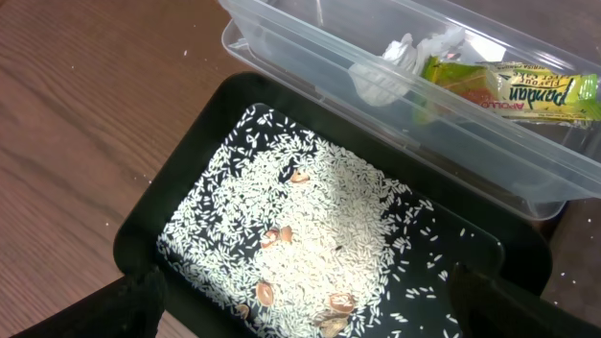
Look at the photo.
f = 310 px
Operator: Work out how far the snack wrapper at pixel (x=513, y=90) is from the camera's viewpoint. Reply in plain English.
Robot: Its depth is about 24.8 centimetres.
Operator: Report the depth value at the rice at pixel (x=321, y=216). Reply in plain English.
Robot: About 25.9 centimetres from the camera.
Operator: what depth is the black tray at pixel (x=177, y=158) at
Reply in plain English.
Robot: It's about 25.6 centimetres away.
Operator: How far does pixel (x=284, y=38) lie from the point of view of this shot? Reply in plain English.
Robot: Around 22.9 centimetres.
